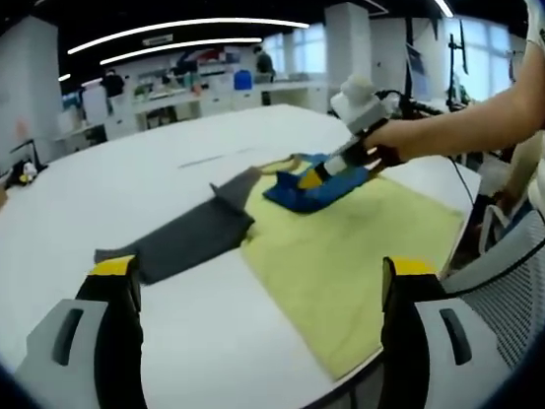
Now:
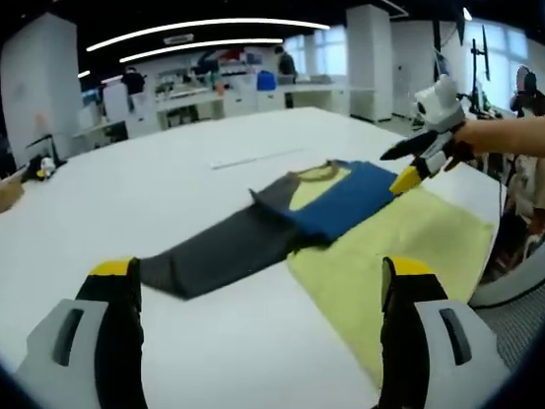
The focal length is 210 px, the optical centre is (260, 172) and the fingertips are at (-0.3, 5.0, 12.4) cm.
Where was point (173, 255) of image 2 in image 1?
[138, 246]
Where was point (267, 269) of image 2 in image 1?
[221, 256]
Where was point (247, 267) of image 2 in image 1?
[203, 254]
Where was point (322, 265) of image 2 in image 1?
[274, 252]
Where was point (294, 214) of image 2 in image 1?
[251, 205]
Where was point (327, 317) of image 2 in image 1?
[277, 303]
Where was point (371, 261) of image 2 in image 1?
[324, 248]
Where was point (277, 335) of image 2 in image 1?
[228, 318]
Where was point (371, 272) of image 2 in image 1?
[323, 258]
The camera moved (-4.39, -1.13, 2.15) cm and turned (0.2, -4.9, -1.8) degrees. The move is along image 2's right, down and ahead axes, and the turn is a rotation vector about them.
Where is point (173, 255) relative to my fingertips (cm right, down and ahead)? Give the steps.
Same point in image 1: (138, 246)
Lens distortion: too large to triangulate
Estimated depth ≈ 27.8 cm
Right of the camera ≈ -13.1 cm
Down from the camera ≈ 12.5 cm
Offset = (right, down, depth) - fingertips = (-13.1, 12.5, 27.8) - (-0.3, 5.0, 12.4) = (-12.8, 7.5, 15.4) cm
Would the fingertips close on that exact spot? no
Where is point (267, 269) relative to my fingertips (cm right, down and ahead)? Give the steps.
Same point in image 1: (221, 256)
Lens distortion: too large to triangulate
Estimated depth ≈ 26.6 cm
Right of the camera ≈ 1.0 cm
Down from the camera ≈ 13.3 cm
Offset = (right, down, depth) - fingertips = (1.0, 13.3, 26.6) - (-0.3, 5.0, 12.4) = (1.3, 8.3, 14.2) cm
Would the fingertips close on that exact spot? no
